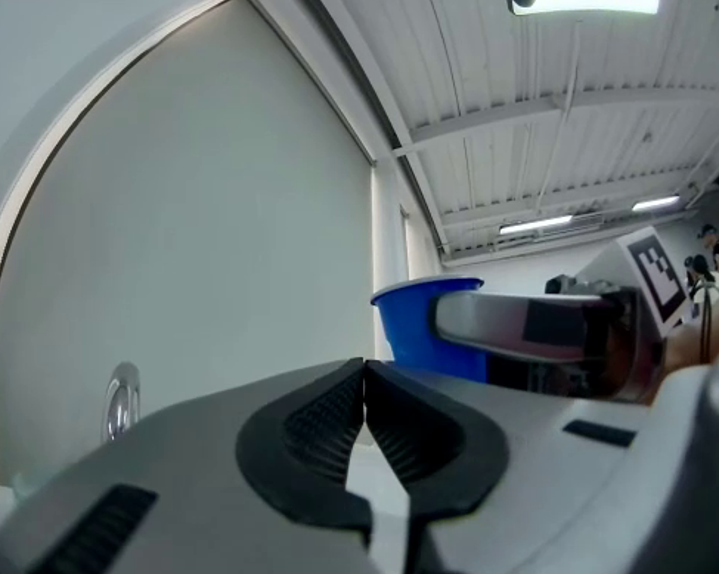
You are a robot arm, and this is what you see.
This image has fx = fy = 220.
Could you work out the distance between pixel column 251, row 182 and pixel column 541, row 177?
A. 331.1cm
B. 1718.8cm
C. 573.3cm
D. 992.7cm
A.
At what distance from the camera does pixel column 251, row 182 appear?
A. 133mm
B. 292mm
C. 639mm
C.
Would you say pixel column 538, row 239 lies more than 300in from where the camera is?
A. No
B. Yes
A.
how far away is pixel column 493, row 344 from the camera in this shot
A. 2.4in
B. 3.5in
B.
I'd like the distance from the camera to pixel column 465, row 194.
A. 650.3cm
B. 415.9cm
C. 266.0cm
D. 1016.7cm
C.
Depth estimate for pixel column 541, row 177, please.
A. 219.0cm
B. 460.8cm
A.
